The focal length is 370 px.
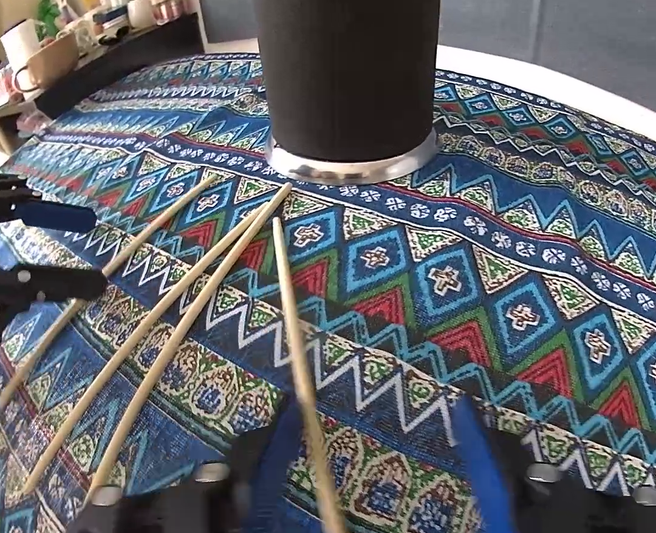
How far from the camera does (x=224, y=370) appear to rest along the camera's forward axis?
0.460 ft

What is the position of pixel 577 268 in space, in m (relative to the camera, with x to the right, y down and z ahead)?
(0.122, -0.002, 0.154)

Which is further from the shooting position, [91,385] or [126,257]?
[126,257]

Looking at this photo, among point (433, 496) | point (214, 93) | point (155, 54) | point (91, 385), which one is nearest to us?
point (433, 496)

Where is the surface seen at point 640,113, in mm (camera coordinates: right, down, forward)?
(363, -203, 304)

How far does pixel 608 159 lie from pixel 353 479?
0.960ft

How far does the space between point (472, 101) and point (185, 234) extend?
25.8 cm

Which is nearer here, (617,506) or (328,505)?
(617,506)

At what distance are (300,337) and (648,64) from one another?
47.1cm

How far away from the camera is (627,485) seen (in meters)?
0.08

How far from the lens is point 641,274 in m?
0.15

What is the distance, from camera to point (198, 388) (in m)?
0.14

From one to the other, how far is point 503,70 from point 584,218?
0.986 feet

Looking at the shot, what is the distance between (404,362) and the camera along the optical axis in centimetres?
13.4

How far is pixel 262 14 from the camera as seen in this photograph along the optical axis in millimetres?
168

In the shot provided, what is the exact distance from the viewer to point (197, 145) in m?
0.28

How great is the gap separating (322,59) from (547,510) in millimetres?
198

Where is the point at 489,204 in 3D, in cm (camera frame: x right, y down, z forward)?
(8.7, -3.6, 18.9)

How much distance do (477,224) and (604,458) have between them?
0.13 m

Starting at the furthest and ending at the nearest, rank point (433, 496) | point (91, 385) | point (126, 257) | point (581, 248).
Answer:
point (126, 257) → point (581, 248) → point (91, 385) → point (433, 496)

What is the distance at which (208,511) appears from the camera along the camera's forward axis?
6.1cm

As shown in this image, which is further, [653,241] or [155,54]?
[155,54]

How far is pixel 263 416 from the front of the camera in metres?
0.13
